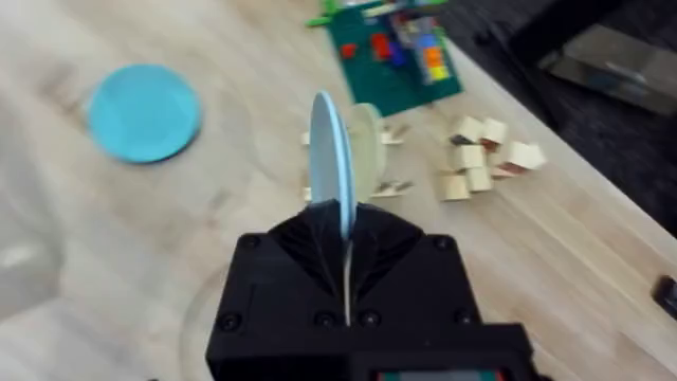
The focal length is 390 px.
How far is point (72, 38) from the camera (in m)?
0.44
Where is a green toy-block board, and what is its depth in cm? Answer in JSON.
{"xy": [394, 91], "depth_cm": 52.3}
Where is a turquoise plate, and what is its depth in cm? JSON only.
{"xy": [143, 111], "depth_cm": 44.2}
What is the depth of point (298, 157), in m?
0.48
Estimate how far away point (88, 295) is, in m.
0.40
